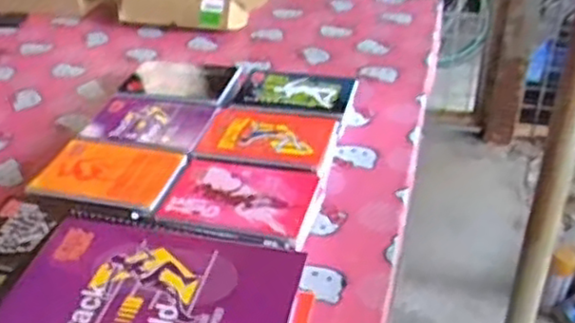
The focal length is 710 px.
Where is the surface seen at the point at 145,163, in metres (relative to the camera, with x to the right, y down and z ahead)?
(-0.218, 0.004, 1.077)

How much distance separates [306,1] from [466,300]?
42.70 inches

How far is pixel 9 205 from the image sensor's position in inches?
38.94

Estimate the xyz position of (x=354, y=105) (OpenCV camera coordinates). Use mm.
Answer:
(122, -101, 1336)

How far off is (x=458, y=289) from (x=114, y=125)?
147.3 centimetres

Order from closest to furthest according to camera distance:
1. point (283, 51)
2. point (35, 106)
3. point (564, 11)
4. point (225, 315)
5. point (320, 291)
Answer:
point (225, 315), point (320, 291), point (35, 106), point (283, 51), point (564, 11)

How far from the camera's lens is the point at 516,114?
7.023ft

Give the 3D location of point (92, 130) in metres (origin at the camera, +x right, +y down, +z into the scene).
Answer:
(-0.329, -0.053, 1.177)

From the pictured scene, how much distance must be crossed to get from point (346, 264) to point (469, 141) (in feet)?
4.042

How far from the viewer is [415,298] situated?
233.3 centimetres

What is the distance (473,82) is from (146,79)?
1.071 meters

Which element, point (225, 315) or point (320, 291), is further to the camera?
point (320, 291)

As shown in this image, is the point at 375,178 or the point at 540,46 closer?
the point at 375,178

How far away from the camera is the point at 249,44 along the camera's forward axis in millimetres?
1629

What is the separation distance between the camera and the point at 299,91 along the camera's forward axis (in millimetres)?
1280

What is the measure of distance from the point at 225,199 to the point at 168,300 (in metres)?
0.504

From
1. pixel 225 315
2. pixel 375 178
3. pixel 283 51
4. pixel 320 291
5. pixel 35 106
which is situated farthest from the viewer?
pixel 283 51

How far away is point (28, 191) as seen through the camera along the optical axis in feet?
3.353

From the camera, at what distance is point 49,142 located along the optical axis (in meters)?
1.265

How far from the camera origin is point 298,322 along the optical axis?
537 mm

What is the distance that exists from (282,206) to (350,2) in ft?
3.548

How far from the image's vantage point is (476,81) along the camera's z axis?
206.8 cm

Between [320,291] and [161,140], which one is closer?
[320,291]
